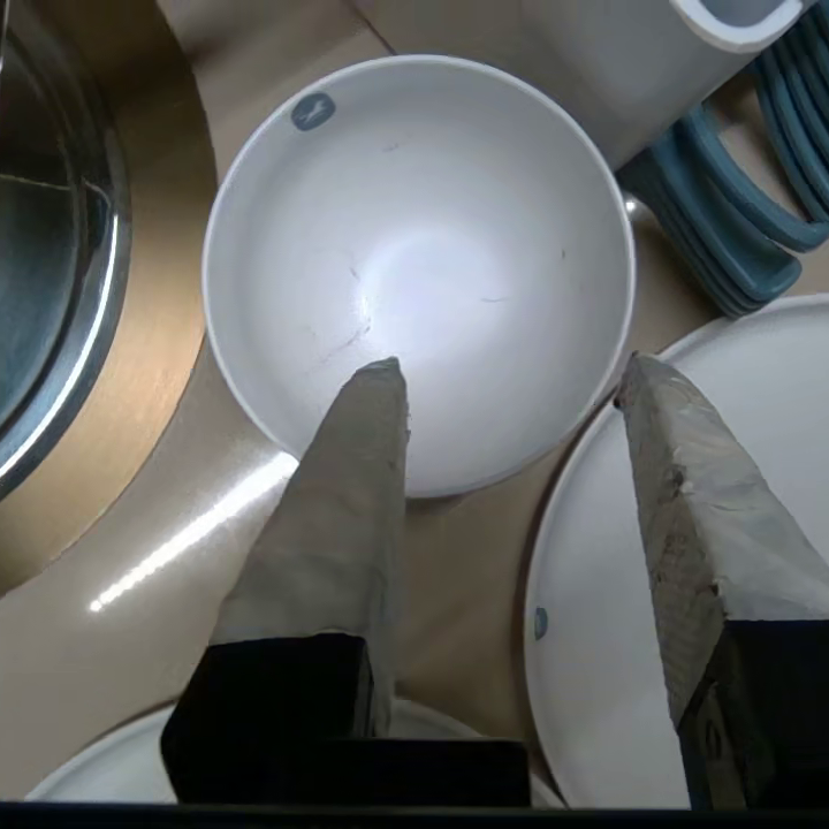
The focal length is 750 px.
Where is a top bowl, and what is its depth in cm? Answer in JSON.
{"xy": [418, 229], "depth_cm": 22.8}
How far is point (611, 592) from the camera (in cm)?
26.7
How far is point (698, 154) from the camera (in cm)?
21.2
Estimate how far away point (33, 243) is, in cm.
25.7
